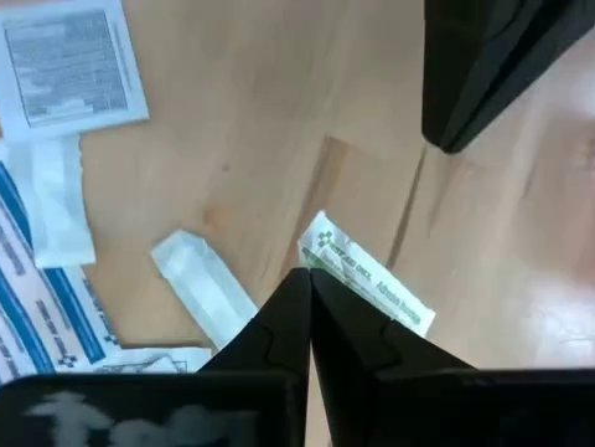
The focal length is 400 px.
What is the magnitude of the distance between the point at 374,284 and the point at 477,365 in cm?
10.2

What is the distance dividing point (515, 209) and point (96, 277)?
0.183 m

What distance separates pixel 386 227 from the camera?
0.175 m

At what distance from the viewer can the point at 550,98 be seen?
193mm

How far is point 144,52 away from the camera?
148 mm

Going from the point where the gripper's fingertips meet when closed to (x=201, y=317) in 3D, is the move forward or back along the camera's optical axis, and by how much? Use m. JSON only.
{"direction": "forward", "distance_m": 0.048}

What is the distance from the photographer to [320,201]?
0.168 metres

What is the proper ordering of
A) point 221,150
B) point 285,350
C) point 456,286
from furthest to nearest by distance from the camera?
point 456,286 > point 221,150 > point 285,350

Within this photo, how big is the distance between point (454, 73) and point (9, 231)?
6.18 inches

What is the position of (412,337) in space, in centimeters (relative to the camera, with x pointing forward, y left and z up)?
(7.2, -2.0, -2.0)

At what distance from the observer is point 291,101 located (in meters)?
0.163

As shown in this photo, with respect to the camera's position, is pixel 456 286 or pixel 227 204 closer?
pixel 227 204

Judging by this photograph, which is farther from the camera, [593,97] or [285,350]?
[593,97]

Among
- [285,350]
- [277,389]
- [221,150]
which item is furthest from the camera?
[221,150]

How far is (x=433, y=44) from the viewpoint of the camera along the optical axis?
124 mm

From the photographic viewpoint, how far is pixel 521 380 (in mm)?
38

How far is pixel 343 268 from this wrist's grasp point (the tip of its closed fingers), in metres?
0.011

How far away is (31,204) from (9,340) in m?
0.050

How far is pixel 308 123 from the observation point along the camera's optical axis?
6.49 inches

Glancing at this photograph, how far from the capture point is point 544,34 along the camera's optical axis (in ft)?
0.357

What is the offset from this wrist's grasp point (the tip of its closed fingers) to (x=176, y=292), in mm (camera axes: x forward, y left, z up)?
(45, 52, -8)

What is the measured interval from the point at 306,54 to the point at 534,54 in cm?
8.3

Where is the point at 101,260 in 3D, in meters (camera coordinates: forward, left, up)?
(0.148, 0.074, -0.014)

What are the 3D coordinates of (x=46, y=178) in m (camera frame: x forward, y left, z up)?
(0.140, 0.090, 0.016)

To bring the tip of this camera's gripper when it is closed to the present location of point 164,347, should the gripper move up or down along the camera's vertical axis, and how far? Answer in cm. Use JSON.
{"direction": "down", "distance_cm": 3.0}

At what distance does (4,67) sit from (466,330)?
214mm

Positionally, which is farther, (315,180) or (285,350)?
(315,180)
